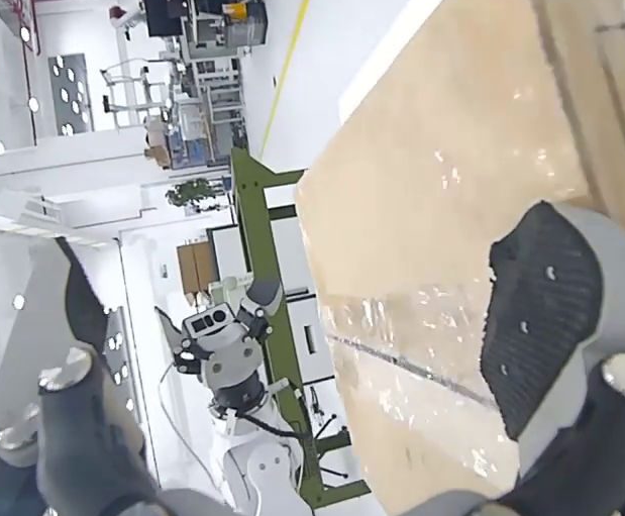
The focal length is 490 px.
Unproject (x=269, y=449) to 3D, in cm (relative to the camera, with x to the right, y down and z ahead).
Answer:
(-5.1, 21.4, 56.5)

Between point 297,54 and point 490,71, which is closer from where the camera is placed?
point 490,71

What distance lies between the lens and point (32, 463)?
0.268ft

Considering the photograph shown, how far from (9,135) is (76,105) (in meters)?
0.864

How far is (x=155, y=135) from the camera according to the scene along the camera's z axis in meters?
5.136

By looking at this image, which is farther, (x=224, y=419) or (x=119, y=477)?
(x=224, y=419)

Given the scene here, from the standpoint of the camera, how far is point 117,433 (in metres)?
0.077

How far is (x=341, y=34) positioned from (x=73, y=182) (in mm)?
4028

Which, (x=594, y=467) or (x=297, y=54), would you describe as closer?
(x=594, y=467)

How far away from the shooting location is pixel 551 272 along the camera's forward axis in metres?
0.084

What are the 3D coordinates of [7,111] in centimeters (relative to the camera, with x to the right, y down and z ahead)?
(-374.2, -178.6, 581.9)

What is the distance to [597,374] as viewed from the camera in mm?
68

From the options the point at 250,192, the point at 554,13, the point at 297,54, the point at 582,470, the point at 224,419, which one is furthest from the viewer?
the point at 297,54

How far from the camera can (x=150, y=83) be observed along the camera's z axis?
5.226 meters

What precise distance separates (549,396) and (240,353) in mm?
491

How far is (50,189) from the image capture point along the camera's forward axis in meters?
5.209

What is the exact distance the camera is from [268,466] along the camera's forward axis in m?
0.564

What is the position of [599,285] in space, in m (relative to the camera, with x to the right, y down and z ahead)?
(0.046, 0.005, 0.074)

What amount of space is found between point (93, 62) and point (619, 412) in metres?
6.729

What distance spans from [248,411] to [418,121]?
1.567 feet

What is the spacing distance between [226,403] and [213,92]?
193.89 inches

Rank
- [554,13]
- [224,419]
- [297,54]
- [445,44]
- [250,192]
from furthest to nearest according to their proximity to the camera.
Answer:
[297,54] > [250,192] > [224,419] > [445,44] > [554,13]

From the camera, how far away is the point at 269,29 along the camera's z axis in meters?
3.628
